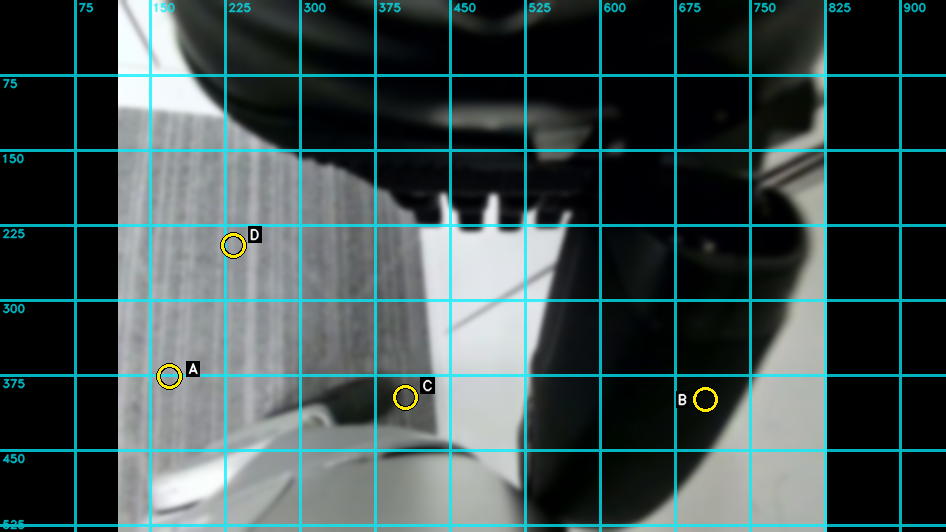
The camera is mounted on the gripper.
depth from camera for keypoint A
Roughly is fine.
That's 457 millimeters.
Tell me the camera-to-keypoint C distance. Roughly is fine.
Roughly 555 millimeters.
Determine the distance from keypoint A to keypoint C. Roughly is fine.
Just about 326 millimeters.
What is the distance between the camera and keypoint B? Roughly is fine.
Maybe 49 millimeters.
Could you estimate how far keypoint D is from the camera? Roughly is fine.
Roughly 522 millimeters from the viewpoint.
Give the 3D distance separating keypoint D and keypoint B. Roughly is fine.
Approximately 644 millimeters.
